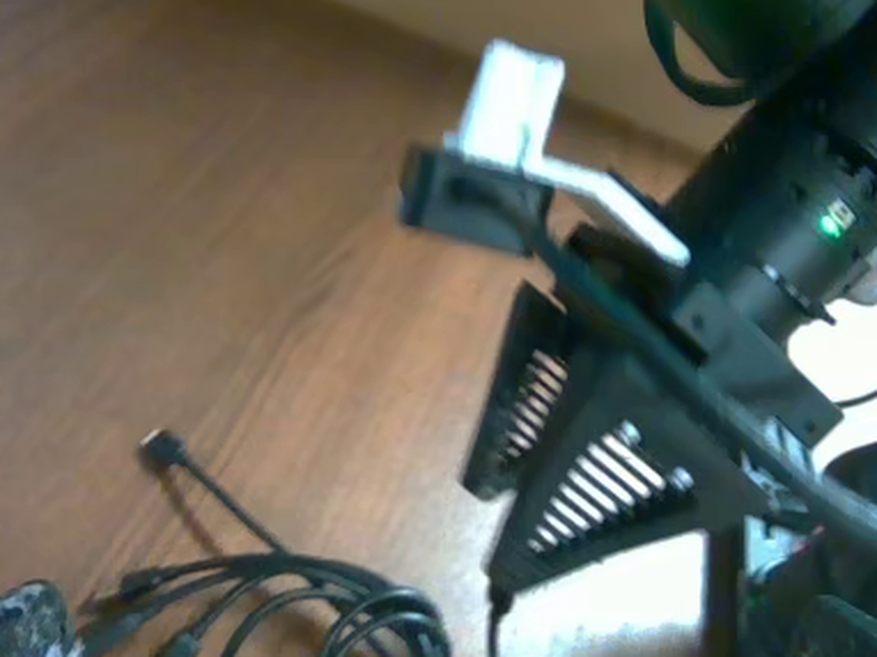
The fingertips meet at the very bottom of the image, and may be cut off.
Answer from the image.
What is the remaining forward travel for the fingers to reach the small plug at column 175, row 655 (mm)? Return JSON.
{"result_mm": 193}
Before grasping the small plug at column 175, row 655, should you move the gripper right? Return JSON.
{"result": false}
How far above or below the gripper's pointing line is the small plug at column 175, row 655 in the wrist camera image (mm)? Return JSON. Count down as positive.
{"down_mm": 215}
